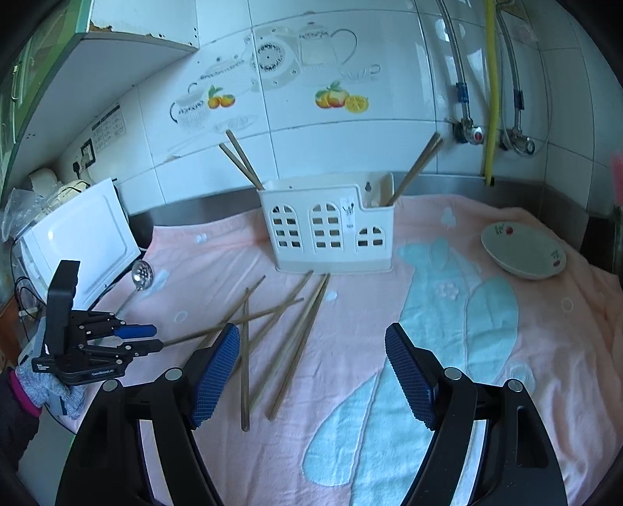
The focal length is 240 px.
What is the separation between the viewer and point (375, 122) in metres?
0.386

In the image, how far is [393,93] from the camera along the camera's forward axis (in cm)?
34.6

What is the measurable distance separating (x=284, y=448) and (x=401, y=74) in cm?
57.8

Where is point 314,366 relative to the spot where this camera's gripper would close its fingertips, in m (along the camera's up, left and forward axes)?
(-0.074, -0.003, 0.115)

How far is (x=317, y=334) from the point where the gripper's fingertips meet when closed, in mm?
161

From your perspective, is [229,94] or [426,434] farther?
[229,94]

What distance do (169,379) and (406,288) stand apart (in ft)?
1.048

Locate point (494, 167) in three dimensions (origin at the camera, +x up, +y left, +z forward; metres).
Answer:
(0.212, -0.399, 0.374)

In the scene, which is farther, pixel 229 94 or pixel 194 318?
pixel 229 94

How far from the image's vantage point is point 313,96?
373 mm

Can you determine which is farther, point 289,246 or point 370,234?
point 289,246

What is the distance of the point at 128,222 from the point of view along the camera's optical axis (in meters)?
0.523

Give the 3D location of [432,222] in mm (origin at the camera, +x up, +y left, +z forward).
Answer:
(87, -248, 439)

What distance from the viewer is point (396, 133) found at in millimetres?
392

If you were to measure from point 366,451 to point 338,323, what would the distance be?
0.534 ft

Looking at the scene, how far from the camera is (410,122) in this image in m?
0.372

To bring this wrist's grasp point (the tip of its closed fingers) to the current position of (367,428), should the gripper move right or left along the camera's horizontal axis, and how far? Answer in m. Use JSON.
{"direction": "right", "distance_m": 0.050}

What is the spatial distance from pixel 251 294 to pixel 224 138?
340 mm

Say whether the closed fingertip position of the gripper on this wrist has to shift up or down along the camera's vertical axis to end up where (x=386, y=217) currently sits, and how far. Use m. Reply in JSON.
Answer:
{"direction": "up", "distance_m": 0.102}

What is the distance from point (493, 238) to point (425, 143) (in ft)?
0.749

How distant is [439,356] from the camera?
0.222 m

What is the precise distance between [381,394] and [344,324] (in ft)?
0.345

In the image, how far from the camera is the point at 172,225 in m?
0.556

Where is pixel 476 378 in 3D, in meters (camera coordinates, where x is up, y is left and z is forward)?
(-0.120, -0.175, 0.186)

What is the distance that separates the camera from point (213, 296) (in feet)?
1.220

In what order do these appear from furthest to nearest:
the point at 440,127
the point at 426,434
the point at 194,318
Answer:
the point at 440,127 → the point at 194,318 → the point at 426,434

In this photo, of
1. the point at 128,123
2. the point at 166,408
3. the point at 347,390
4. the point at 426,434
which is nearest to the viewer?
the point at 166,408
